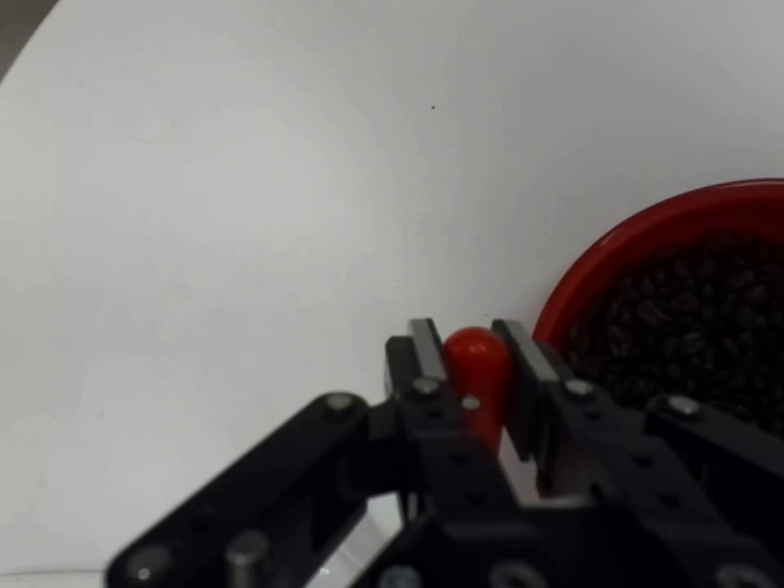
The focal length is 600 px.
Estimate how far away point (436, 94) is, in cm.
29.5
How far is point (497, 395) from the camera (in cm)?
15.3
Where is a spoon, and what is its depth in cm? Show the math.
Location: (478, 359)
Edges: (470, 326), (499, 439)
Size in pixels = sqrt((499 - 470)^2 + (439 - 326)^2) = 117 px
Physical size ≈ 3.0 cm
Distance from the camera = focal length * physical size / size in pixels = 600 * 3.0 / 117 = 15.4 cm
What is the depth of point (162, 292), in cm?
34.8
